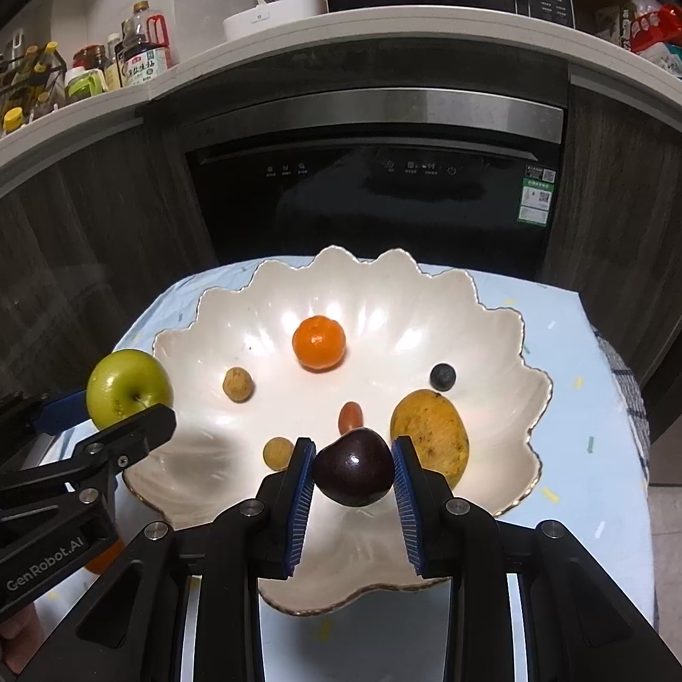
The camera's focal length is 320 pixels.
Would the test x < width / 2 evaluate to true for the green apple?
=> Yes
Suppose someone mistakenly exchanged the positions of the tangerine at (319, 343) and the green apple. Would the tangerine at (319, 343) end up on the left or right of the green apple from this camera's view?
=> Left
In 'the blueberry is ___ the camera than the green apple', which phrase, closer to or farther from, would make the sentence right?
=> Farther from
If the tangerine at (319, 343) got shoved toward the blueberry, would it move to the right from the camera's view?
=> Yes
